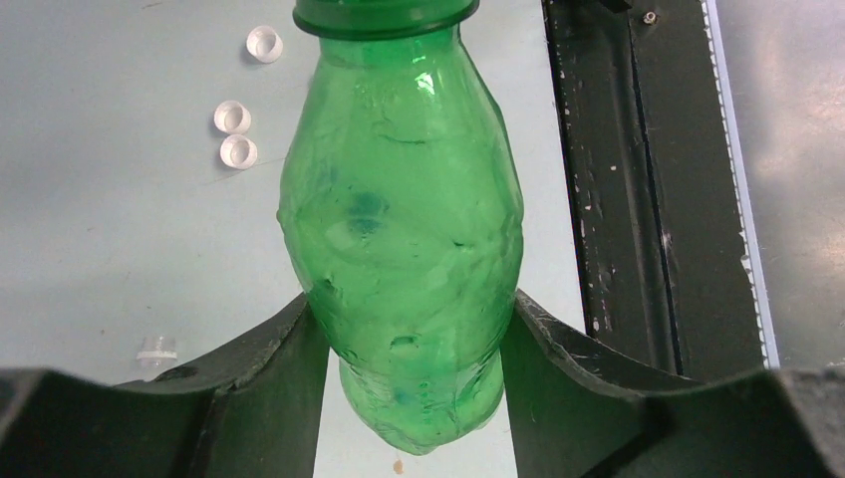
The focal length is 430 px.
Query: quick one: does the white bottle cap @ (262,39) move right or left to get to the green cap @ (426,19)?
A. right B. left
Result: A
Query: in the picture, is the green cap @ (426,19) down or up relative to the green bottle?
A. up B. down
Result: A
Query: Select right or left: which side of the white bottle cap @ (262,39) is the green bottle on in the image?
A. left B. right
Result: B
